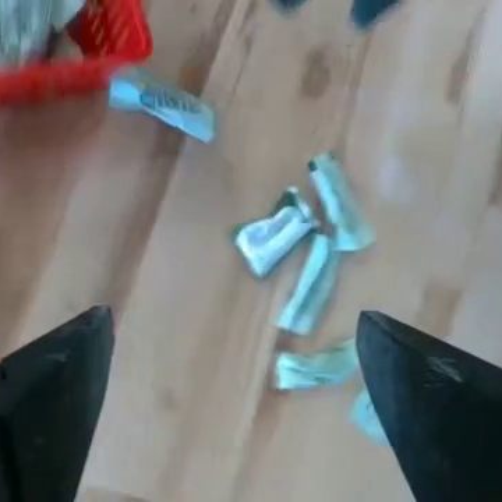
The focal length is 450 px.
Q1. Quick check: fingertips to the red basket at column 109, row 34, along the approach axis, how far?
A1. about 13.8 centimetres

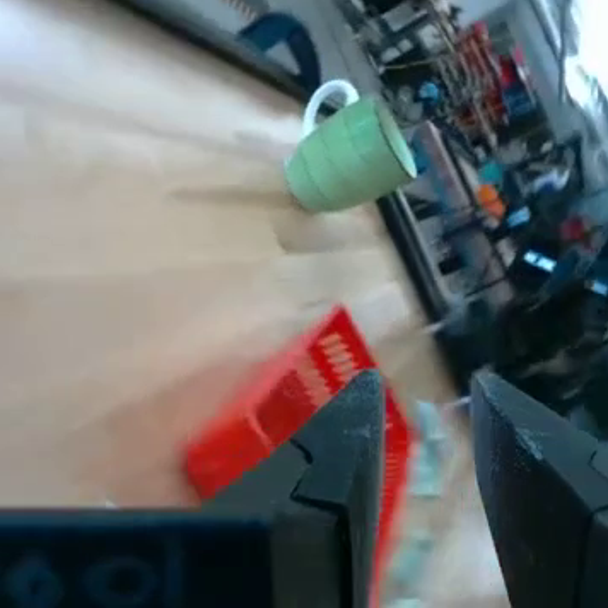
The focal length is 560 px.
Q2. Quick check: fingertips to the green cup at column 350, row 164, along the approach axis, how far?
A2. about 40.5 centimetres

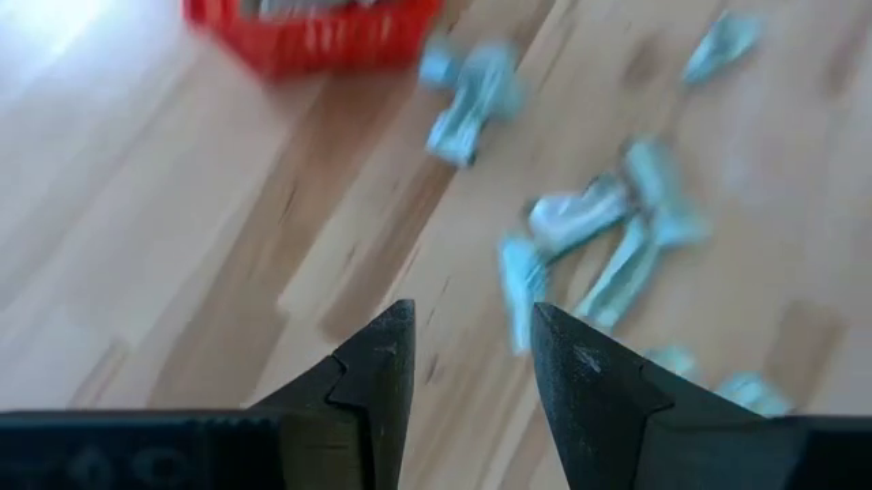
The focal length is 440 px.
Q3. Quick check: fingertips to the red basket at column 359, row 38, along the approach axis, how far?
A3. about 14.2 centimetres

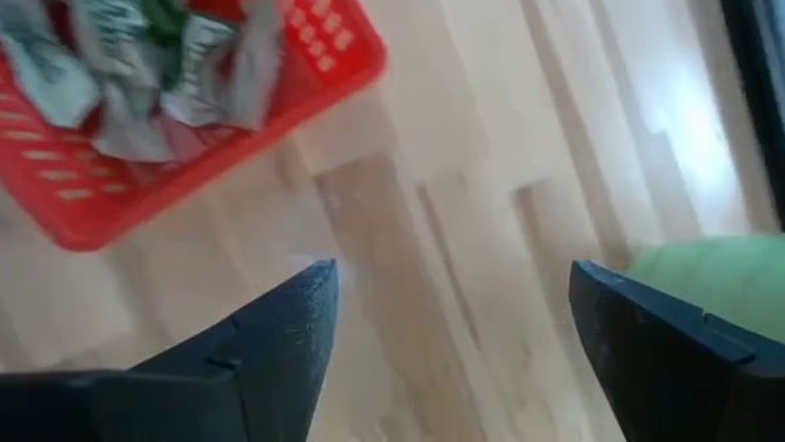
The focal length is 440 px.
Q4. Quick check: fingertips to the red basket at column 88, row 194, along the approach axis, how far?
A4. about 3.6 centimetres

